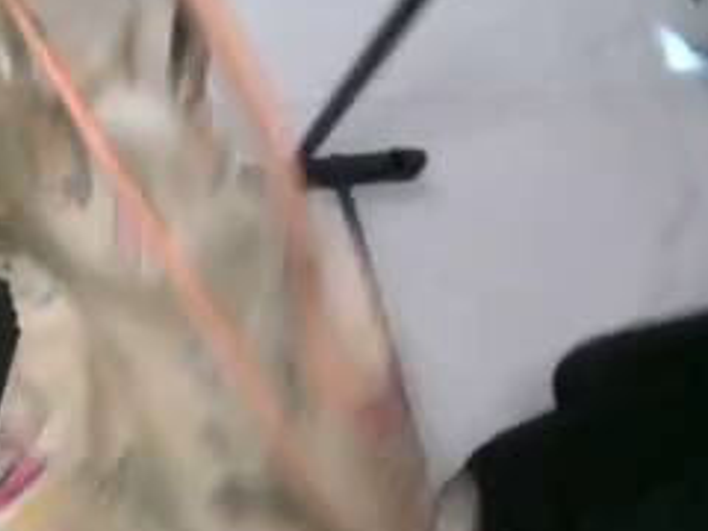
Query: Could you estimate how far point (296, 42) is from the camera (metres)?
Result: 1.36 m
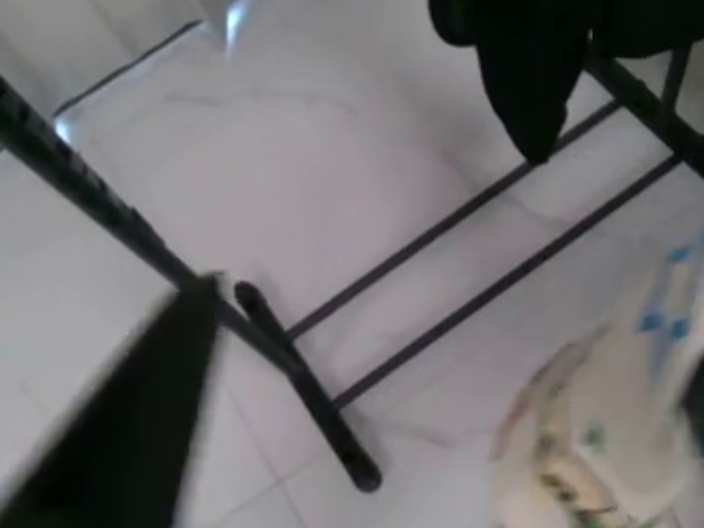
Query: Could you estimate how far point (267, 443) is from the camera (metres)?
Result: 1.08 m
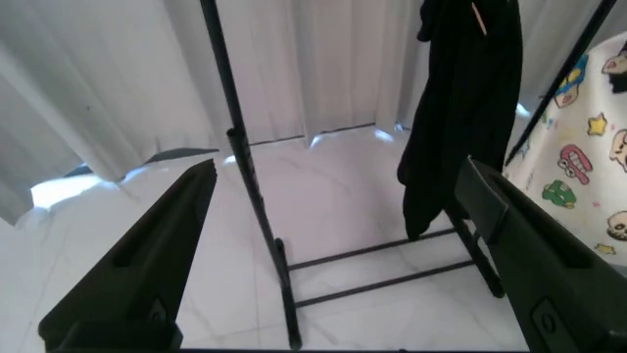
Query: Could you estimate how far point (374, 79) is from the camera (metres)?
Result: 1.55 m
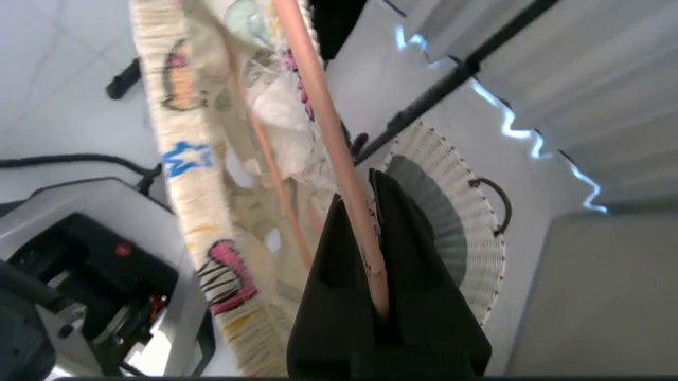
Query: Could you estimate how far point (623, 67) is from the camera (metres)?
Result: 1.09 m
